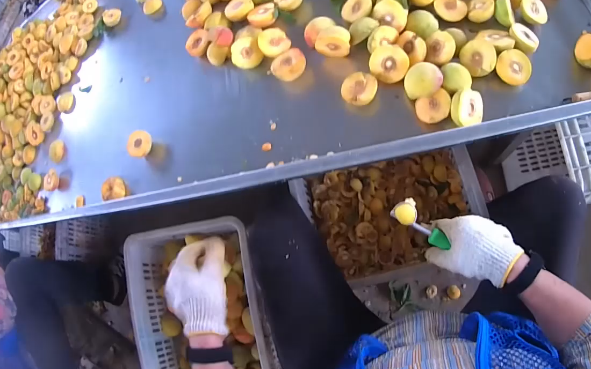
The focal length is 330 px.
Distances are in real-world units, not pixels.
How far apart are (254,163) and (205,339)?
295 mm

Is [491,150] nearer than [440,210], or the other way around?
[440,210]

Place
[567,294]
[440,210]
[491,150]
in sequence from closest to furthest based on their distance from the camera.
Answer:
[567,294] → [440,210] → [491,150]

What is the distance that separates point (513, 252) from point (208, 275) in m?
0.390

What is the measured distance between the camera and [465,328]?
352mm

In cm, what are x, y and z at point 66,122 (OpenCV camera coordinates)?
(-66.7, -15.8, 76.9)

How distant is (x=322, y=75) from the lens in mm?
582

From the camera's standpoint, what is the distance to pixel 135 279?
74.5 centimetres

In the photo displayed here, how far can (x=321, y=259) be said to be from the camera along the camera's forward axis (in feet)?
1.614

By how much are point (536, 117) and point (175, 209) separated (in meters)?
0.978

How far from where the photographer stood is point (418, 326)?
40.2cm

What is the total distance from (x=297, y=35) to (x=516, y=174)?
26.99 inches

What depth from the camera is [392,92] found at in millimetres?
526

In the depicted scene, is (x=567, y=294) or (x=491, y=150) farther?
(x=491, y=150)

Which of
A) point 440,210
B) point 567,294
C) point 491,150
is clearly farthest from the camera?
point 491,150

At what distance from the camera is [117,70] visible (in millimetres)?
747

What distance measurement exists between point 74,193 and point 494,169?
1.119m

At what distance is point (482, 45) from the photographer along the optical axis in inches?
17.02

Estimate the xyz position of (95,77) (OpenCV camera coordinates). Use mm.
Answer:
(-581, -284, 779)

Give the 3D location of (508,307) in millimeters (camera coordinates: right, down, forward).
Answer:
(341, 214, 434)

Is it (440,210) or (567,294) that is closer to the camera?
(567,294)

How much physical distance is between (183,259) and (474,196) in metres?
0.520

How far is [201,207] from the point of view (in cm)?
97.0
